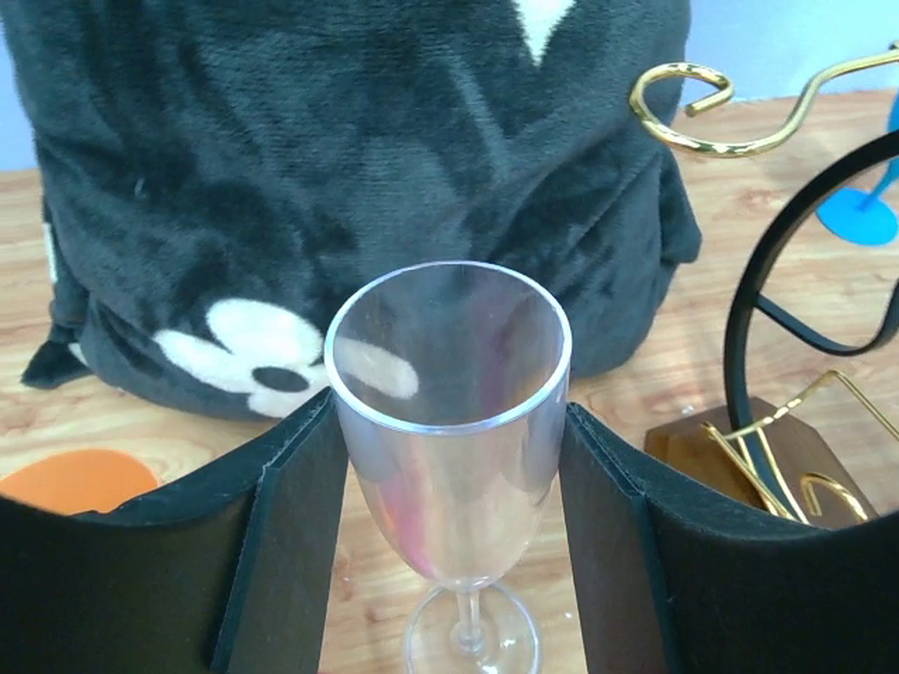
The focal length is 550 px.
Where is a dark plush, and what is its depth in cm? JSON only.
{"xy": [351, 183], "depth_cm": 20.2}
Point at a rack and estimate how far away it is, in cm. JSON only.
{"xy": [688, 450], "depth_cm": 36.5}
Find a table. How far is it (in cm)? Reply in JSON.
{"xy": [674, 365], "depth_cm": 42.0}
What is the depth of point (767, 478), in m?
0.338
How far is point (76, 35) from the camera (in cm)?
18.2
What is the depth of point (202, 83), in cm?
18.0
